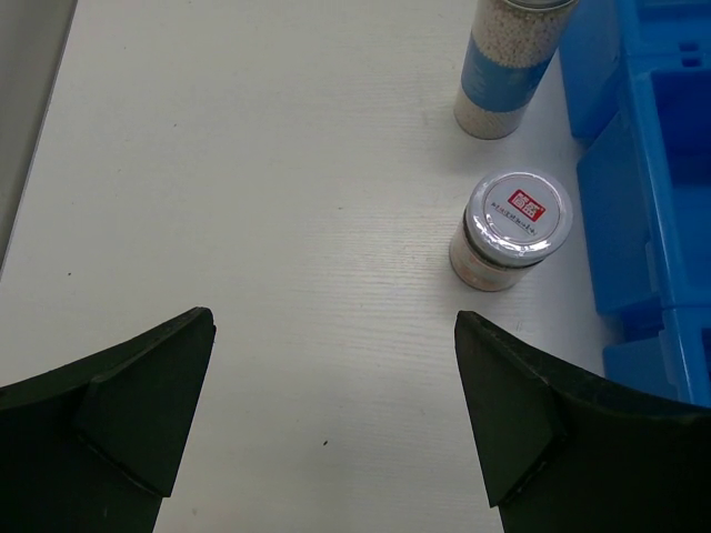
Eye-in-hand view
1. distance from camera to the point at (62, 128)? Give it in centimeters. Digits only.
42.7
2. Straight-line distance, the point at (206, 431) to the point at (234, 315)? Give it in centimeters. Digits only.
9.2
3. How far is the point at (229, 353) to the point at (559, 376)? Give it in centimeters. Digits only.
30.2
4. What is the distance between the camera and the point at (234, 315)? Give it in centimeters. Digits only.
35.9
